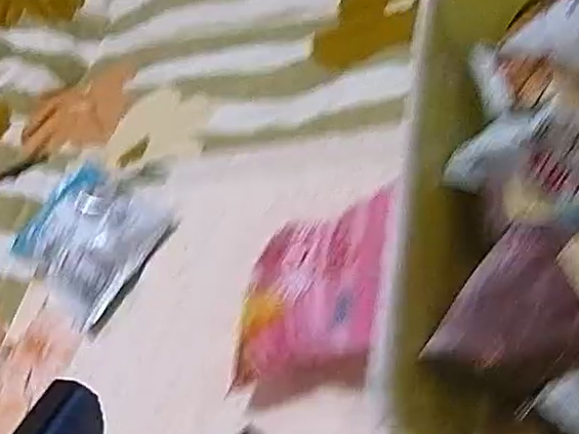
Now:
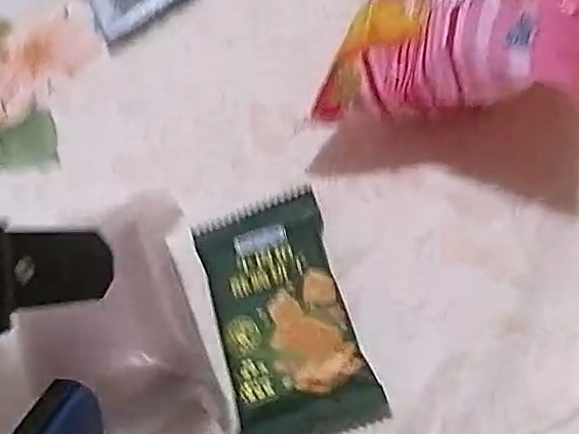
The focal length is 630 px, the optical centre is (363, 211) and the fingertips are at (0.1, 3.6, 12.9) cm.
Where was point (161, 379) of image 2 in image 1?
out of view
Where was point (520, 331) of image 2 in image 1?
out of view
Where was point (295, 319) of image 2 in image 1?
out of view
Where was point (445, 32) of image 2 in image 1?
[294, 321]
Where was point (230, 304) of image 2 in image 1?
out of view
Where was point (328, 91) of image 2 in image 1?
[240, 365]
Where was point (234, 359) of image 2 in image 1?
out of view
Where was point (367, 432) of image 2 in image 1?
out of view
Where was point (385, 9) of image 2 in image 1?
[257, 305]
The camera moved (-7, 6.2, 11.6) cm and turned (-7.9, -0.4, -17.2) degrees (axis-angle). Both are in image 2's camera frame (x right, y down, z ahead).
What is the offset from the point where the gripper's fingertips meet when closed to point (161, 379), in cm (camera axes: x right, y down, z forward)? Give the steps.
Same point in image 1: out of view, so can't triangulate
Depth by eye ≈ 19.4 cm
Right of the camera ≈ -6.6 cm
Down from the camera ≈ 5.5 cm
From the fingertips = (right, down, depth) - fingertips = (-6.6, 5.5, 19.4) - (0.1, 3.6, 12.9) = (-6.7, 1.9, 6.5) cm
Would closing now pinch that exact spot? no
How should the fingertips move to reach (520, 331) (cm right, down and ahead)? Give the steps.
Same point in image 1: out of view, so can't triangulate
Depth by eye ≈ 20.7 cm
Right of the camera ≈ 5.3 cm
Down from the camera ≈ 4.1 cm
From the fingertips = (right, down, depth) - fingertips = (5.3, 4.1, 20.7) - (0.1, 3.6, 12.9) = (5.2, 0.5, 7.8) cm
Would closing now pinch that exact spot? no
